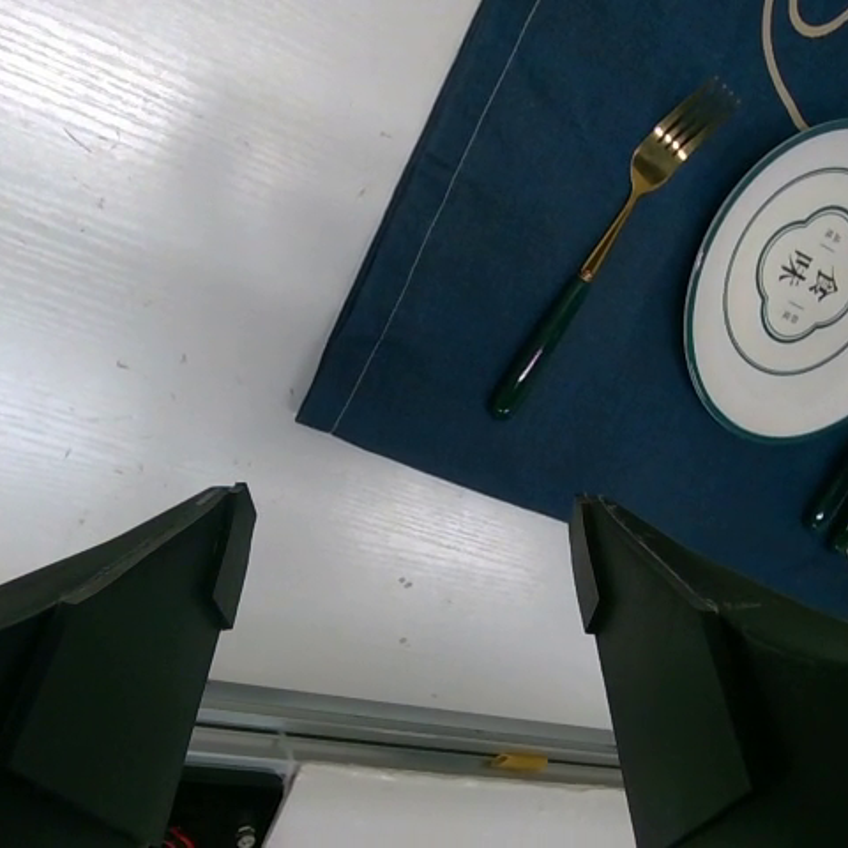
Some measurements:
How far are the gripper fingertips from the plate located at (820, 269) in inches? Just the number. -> 13.8
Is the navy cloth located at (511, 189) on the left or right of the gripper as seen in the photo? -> right
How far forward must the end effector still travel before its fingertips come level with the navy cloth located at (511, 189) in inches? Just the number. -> 8.4
